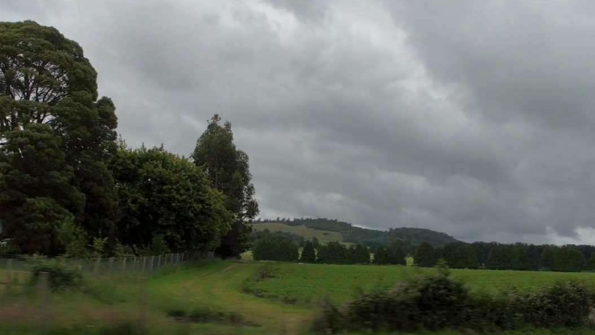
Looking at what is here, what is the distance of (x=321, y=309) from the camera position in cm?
1481

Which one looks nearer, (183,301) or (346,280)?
(183,301)

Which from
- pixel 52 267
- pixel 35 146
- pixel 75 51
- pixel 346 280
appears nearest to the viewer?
pixel 52 267

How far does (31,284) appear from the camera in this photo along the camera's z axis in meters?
14.3

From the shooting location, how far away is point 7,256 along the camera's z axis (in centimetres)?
3295

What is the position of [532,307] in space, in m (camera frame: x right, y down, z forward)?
(7.90, 4.70, 19.61)

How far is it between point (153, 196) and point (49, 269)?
37.0 m

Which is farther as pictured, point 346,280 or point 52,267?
point 346,280

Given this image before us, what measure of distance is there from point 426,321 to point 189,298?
10.5m

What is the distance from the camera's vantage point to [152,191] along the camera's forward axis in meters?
52.8

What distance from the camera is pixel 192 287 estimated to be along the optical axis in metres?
37.4

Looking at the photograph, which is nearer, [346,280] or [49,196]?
[49,196]

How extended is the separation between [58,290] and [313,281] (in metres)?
37.1

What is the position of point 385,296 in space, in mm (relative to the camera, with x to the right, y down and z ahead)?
(2390, 3510, 15654)

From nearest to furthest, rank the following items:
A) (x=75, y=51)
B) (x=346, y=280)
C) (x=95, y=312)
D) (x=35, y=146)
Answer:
(x=95, y=312)
(x=35, y=146)
(x=75, y=51)
(x=346, y=280)

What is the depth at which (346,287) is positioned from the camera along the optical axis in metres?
42.5

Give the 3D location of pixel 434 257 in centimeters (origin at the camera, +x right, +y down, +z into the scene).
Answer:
(1875, 1238, 7958)

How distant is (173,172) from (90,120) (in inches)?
608

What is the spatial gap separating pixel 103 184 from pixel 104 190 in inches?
19.6

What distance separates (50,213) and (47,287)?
24.4 metres

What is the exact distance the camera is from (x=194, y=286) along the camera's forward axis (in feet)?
129

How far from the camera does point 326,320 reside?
48.7 feet

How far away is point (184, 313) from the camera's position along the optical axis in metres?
15.1
